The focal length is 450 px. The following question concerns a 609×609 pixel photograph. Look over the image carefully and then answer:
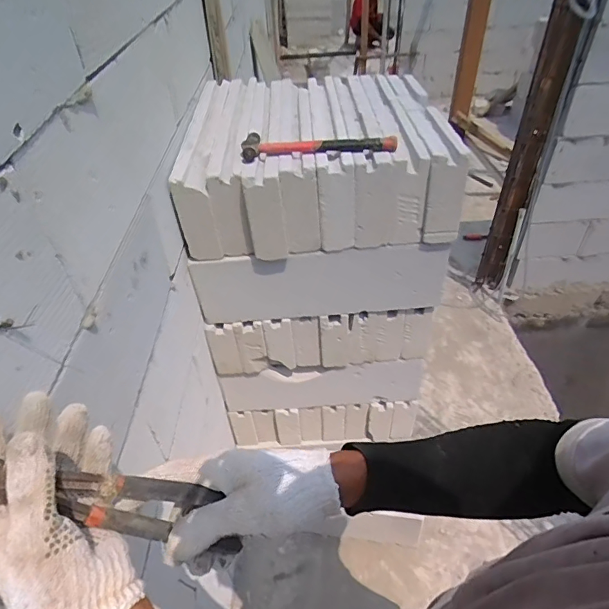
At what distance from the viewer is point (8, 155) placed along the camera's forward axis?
1.354 feet

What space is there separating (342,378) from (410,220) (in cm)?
54.7

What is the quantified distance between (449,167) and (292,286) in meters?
0.43

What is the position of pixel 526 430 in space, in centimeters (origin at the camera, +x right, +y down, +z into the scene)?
(21.7, 12.3, 43.8)

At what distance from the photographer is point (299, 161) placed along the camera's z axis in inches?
34.29

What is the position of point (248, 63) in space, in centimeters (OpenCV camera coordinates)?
(-25.5, -108.9, 203.0)

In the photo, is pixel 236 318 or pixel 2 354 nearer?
pixel 2 354

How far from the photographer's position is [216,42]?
1.23m

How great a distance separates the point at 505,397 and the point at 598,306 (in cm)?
97.7

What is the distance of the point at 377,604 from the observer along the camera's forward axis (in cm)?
133.6

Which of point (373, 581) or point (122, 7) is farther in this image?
point (373, 581)

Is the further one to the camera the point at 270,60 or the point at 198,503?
the point at 270,60

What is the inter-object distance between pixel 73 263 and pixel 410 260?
0.70 m

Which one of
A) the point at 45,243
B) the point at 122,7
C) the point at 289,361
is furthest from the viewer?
the point at 289,361

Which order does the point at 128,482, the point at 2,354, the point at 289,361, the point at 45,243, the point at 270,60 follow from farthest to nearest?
the point at 270,60 → the point at 289,361 → the point at 45,243 → the point at 2,354 → the point at 128,482

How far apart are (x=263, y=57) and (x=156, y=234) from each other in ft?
5.84

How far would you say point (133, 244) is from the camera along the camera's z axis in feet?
2.29

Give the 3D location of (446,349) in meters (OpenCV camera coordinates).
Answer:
(0.635, 0.203, 2.008)

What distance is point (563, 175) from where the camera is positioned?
5.992 ft

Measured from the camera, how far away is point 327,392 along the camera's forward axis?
1.35 m

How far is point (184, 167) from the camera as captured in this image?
91.3cm

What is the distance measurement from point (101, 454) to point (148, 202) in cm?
51.6

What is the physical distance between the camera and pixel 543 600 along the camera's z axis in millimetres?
250
